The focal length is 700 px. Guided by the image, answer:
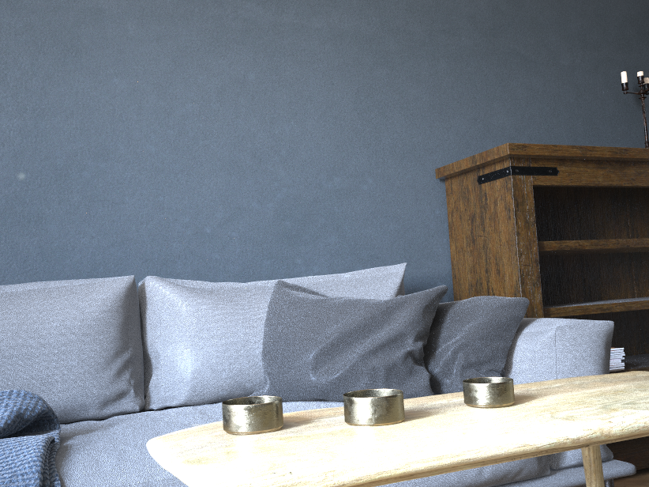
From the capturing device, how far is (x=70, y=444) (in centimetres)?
147

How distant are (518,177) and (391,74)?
678 millimetres

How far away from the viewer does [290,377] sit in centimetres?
182

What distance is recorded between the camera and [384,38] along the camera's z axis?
2.72 m

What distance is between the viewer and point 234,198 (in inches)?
95.4

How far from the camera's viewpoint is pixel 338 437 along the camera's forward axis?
0.73 m

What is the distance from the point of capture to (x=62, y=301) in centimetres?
185

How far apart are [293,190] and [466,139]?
2.58 feet

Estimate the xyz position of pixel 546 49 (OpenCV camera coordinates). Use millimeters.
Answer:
(964, -840, 3037)

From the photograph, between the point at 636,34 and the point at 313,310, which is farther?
the point at 636,34

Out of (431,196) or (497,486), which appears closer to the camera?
(497,486)

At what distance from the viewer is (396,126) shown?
270 cm

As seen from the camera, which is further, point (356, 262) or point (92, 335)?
point (356, 262)

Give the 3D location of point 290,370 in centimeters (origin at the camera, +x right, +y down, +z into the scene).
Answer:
(-9, 33, 183)

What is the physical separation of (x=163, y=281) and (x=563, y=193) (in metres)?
1.77

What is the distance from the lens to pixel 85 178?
2.24 metres

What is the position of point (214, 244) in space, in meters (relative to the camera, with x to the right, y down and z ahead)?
(-0.37, 0.00, 2.38)

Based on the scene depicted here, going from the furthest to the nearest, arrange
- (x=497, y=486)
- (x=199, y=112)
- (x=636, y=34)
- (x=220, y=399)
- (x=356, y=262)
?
1. (x=636, y=34)
2. (x=356, y=262)
3. (x=199, y=112)
4. (x=220, y=399)
5. (x=497, y=486)

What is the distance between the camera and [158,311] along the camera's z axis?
6.55 feet

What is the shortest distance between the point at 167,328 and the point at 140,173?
59 cm

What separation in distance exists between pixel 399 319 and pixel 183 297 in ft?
2.00

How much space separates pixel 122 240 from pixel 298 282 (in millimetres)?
591

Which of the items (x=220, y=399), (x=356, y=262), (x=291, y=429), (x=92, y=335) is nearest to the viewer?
(x=291, y=429)
